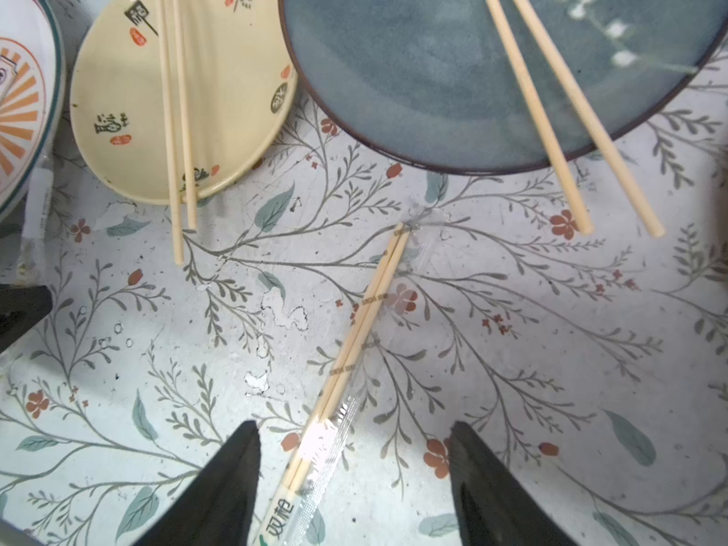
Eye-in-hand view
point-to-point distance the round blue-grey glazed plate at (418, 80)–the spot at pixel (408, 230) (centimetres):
7.6
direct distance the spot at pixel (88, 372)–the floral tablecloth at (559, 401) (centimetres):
26.6
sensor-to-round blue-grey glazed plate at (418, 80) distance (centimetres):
16.5
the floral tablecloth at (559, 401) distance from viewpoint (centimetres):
15.0
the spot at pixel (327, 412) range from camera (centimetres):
16.2
